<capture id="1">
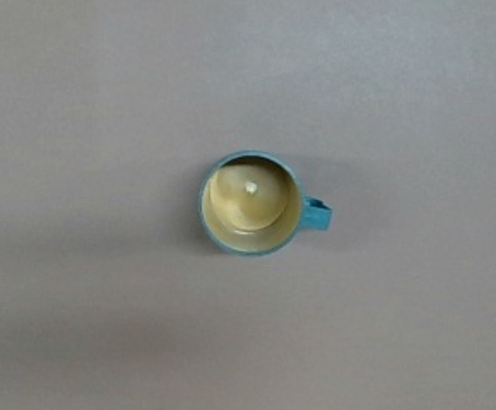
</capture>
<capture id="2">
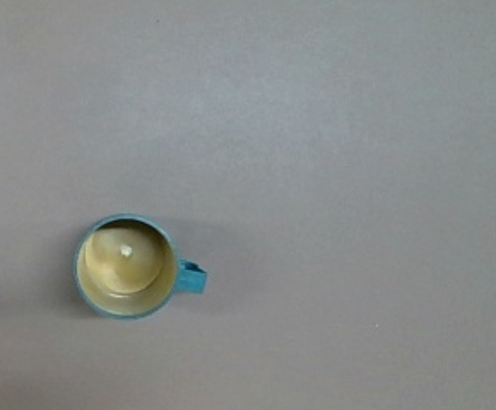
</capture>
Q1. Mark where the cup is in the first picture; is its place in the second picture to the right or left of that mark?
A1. left

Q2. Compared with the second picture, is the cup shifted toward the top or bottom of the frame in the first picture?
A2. top

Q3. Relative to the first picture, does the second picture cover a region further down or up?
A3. up

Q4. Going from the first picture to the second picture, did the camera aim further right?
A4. yes

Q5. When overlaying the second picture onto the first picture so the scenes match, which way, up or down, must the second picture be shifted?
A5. up

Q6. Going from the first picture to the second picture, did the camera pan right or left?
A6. right

